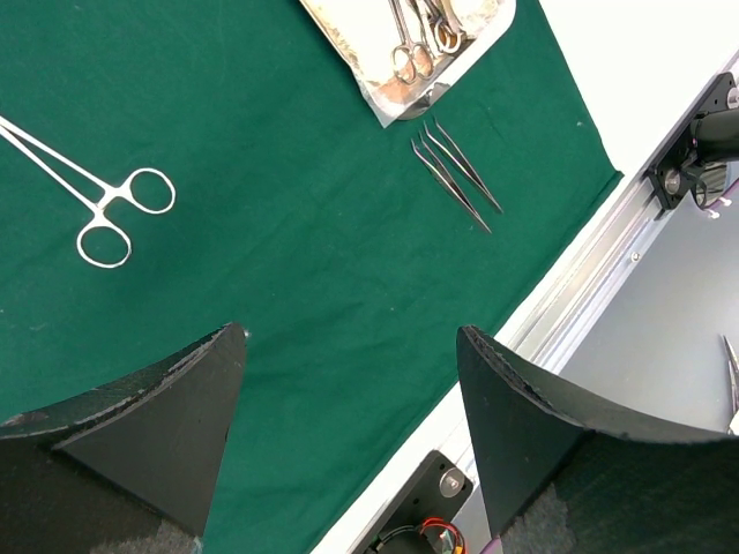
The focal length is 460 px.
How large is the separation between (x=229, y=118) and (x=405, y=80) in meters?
0.142

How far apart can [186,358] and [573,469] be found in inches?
3.40

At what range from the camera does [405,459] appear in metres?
0.417

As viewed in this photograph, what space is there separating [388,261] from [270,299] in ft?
0.340

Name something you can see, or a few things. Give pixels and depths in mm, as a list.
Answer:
- rail [568,302]: 499 mm

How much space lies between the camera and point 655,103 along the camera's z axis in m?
0.525

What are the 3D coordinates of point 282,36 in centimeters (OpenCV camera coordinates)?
(-6.0, -17.4, 31.9)

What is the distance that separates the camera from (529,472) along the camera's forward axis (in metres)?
0.083

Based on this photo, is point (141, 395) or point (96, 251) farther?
point (96, 251)

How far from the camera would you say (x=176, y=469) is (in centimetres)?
9.6

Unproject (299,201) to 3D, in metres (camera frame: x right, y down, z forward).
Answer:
(-0.050, -0.060, 0.338)

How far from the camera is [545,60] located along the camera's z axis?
436mm

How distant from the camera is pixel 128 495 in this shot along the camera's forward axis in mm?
77

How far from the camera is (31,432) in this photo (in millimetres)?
62

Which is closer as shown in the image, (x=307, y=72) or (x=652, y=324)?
(x=307, y=72)

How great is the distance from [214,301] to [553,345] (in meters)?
0.363

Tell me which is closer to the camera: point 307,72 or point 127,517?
point 127,517

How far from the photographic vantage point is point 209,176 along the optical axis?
30.8 cm
